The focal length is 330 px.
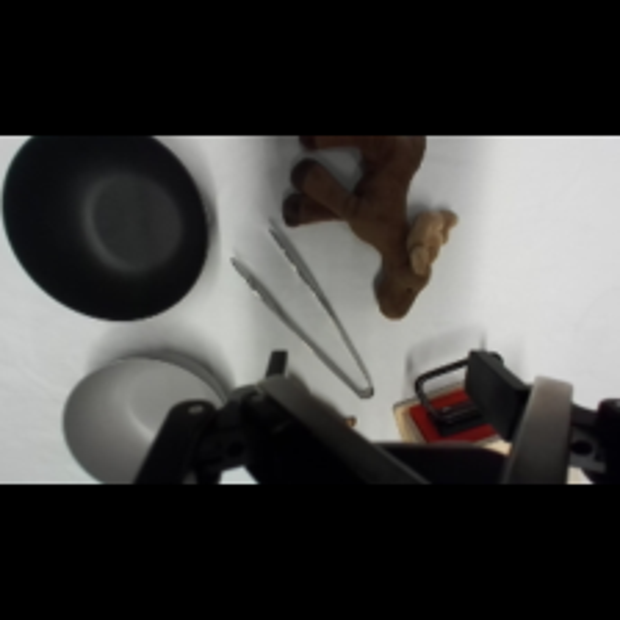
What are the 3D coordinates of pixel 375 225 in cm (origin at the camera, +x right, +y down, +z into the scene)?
(6.4, -8.9, 33.4)

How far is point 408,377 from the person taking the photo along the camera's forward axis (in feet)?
1.425

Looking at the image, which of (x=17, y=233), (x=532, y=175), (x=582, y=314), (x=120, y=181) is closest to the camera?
(x=17, y=233)

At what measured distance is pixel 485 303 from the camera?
0.410 meters

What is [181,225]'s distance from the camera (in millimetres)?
355

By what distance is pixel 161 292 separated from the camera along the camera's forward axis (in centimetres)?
34.4

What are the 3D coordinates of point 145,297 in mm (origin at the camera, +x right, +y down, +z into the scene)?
(-170, -17, 344)

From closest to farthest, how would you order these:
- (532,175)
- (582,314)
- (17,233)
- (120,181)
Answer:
(17,233) < (120,181) < (532,175) < (582,314)

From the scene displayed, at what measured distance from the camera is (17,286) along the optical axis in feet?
1.206

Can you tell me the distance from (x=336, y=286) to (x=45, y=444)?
1.378 feet

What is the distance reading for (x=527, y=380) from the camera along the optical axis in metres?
0.447

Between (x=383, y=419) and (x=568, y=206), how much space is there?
338 millimetres

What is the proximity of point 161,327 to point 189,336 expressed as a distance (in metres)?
0.033

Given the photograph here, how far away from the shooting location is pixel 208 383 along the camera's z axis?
0.364 m

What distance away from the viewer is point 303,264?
1.251ft

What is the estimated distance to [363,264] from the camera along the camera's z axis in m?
0.386

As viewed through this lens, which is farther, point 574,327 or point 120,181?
point 574,327

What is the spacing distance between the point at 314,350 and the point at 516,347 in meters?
0.262

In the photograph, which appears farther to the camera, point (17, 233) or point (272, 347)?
point (272, 347)

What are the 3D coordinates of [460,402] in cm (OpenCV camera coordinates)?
(18.0, 10.7, 40.3)

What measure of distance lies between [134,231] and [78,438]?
0.236 metres

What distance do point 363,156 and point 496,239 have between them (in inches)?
7.28

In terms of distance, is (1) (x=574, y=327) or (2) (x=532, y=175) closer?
(2) (x=532, y=175)
